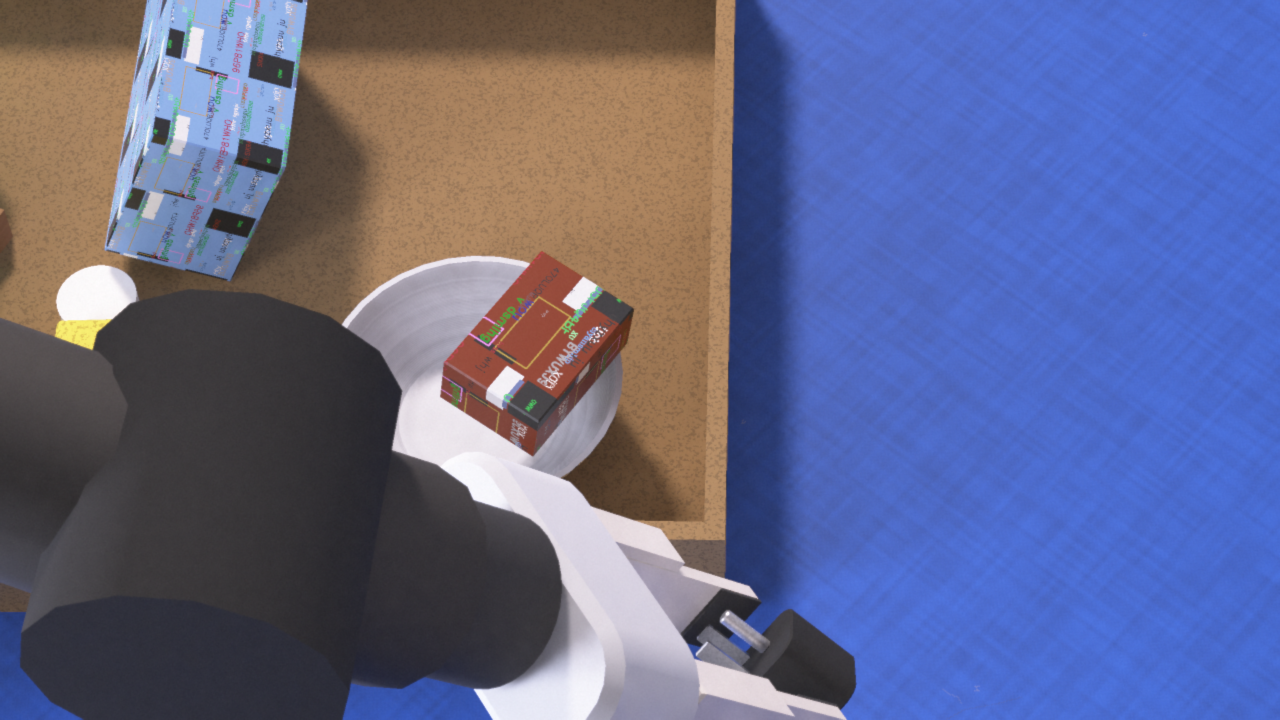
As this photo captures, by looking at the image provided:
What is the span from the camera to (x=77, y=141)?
4.778 ft

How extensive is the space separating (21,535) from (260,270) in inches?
27.76

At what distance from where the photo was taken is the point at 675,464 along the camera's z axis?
133.9 cm

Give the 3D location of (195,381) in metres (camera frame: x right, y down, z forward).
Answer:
(-0.111, 0.005, 0.712)

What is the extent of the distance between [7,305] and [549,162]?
277 millimetres

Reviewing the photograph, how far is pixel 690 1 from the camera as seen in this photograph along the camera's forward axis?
59.10 inches

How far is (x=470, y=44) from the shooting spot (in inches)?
58.56

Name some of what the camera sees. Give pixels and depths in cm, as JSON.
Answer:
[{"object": "charger", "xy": [784, 656], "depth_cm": 90.5}]

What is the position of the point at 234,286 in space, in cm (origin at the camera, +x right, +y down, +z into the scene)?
(-19.9, -3.6, 140.3)

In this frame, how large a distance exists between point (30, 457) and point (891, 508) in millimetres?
677

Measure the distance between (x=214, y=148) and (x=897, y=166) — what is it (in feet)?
1.14

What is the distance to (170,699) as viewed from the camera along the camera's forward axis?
721 millimetres

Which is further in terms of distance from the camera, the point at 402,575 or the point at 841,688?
the point at 841,688

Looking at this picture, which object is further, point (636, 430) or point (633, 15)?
point (633, 15)

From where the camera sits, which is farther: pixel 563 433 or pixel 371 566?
pixel 563 433

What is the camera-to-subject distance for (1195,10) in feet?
4.90

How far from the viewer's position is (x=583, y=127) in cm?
145.5

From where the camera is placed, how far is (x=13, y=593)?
1291 millimetres
